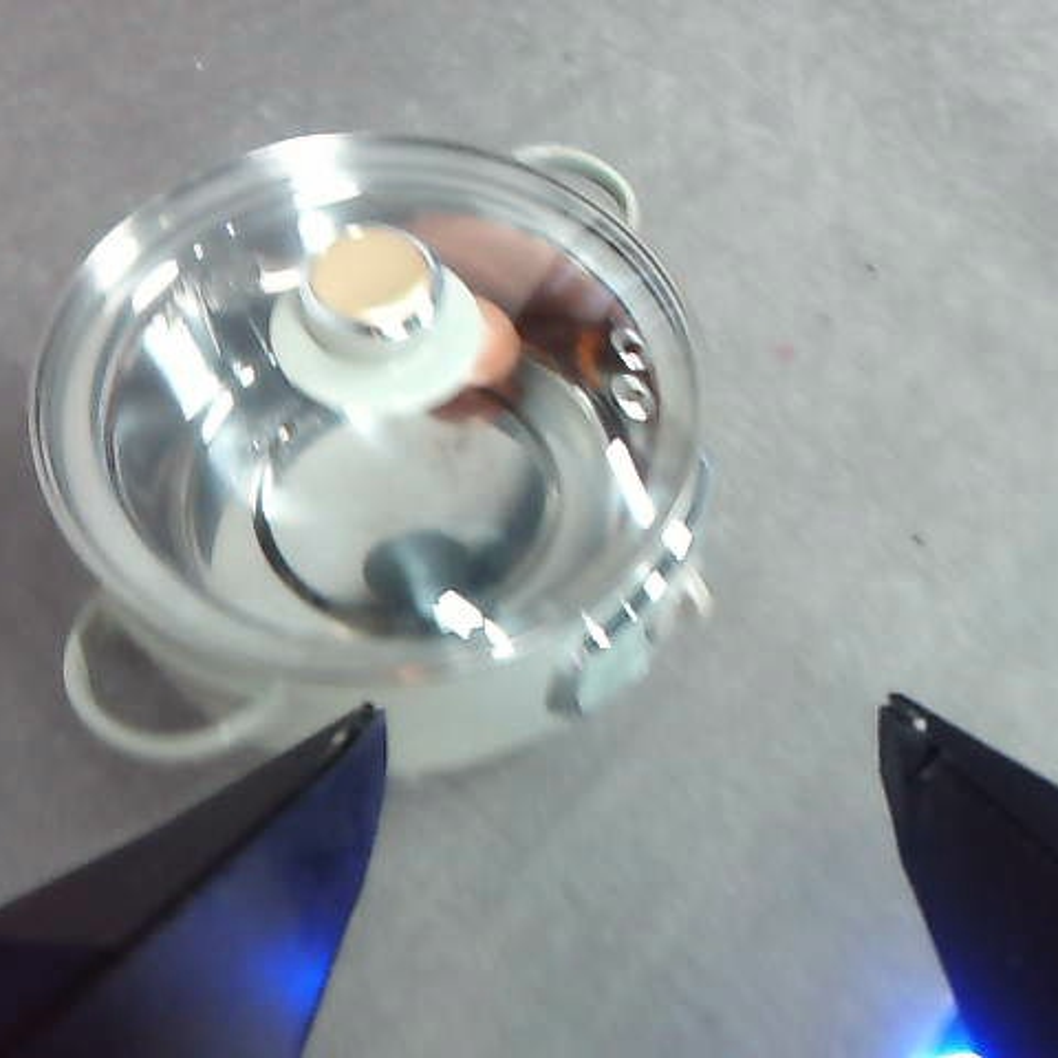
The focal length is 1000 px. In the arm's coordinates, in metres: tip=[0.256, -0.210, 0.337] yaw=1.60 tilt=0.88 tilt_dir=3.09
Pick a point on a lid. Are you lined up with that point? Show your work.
Lid: pixel (364, 386)
Where the gripper would land if lowered vertically: (560, 983)
Offset right in the picture ≈ -0.076 m
Offset up in the picture ≈ 0.164 m
Picture right, in the arm's axes = (cos(yaw), sin(yaw)) = (cos(1.60), sin(1.60)) = (-0.029, 1.000)
Picture up, in the arm's axes = (-sin(yaw), cos(yaw)) = (-1.000, -0.029)
Move = offset right * picture right + offset up * picture up = -0.076 * (-0.029, 1.000) + 0.164 * (-1.000, -0.029) = (-0.162, -0.081) m
New position = tip + move = (0.256, -0.210) + (-0.162, -0.081) = (0.094, -0.291) m
Distance to move = sqrt((-0.162)^2 + (-0.081)^2) = 0.181 m
Lined up (within 0.02 m)? 0.181 >= 0.02, so no
